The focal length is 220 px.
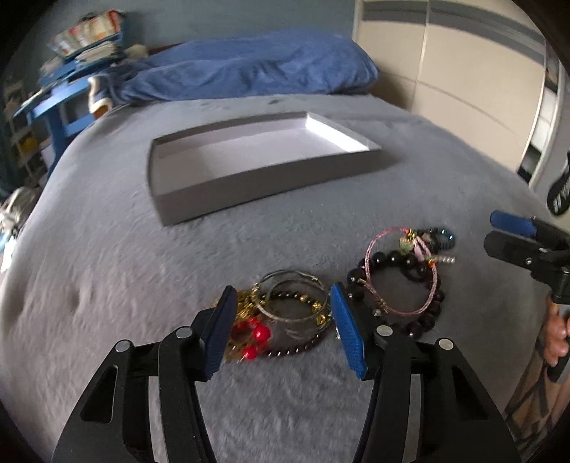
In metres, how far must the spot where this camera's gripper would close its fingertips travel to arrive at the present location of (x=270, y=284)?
0.027

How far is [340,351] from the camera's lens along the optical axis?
12.1 centimetres

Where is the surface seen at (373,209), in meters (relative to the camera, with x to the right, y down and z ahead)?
(0.097, -0.028, 0.225)

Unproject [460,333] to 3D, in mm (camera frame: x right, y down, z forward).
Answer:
(138, 77, 118)

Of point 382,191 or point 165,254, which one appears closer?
point 165,254

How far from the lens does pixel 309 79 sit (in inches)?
32.16

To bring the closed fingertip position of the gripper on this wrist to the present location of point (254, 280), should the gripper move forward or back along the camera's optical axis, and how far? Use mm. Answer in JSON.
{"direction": "forward", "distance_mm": 27}

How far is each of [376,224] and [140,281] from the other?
8.73 inches

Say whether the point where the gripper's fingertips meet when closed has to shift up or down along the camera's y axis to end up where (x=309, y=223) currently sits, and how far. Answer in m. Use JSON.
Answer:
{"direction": "up", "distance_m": 0.046}

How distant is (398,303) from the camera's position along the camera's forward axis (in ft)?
0.472

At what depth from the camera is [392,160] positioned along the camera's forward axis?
329 millimetres

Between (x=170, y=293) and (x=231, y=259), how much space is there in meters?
0.056

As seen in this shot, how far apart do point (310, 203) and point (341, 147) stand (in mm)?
174

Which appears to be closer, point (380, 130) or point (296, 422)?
point (296, 422)

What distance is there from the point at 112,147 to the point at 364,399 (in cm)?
57.8

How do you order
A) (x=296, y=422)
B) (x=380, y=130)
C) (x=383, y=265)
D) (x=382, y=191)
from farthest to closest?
(x=380, y=130) > (x=382, y=191) > (x=383, y=265) > (x=296, y=422)

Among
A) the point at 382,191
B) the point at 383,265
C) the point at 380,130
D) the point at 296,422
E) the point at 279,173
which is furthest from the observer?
the point at 380,130

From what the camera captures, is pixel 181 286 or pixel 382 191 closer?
pixel 181 286

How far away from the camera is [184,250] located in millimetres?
172

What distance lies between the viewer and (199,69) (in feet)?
2.297

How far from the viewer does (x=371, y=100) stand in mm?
813

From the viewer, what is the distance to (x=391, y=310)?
0.137m

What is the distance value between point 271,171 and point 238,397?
18.8 cm

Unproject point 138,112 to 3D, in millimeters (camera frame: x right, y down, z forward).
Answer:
(-549, -463, 589)

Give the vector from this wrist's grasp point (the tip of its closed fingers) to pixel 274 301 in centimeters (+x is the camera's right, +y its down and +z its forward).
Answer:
(-0.7, 1.1, 1.6)

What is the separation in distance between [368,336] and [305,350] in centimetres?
6.0

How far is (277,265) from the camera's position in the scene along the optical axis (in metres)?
0.168
